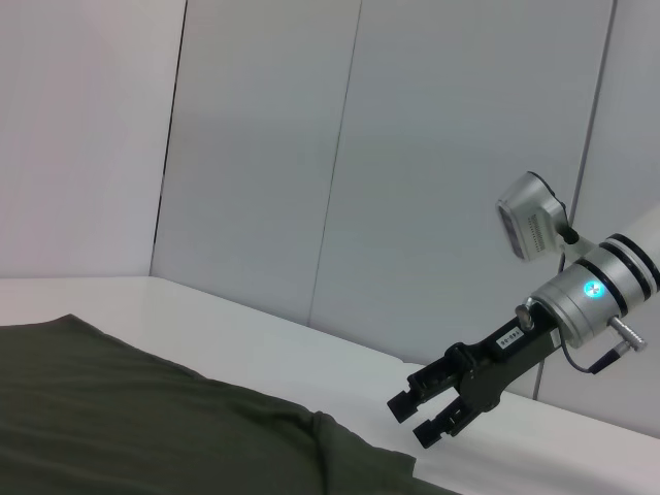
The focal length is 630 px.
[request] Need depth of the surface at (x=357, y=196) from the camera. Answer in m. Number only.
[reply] 0.984
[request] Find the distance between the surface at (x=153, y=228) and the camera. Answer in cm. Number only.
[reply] 121.8
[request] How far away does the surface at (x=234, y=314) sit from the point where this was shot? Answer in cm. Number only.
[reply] 103.8
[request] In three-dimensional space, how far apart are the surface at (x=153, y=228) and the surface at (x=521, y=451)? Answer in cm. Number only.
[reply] 81.9
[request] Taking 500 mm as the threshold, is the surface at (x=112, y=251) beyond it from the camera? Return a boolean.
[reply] true
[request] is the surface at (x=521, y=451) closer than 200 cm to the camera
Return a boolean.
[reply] true
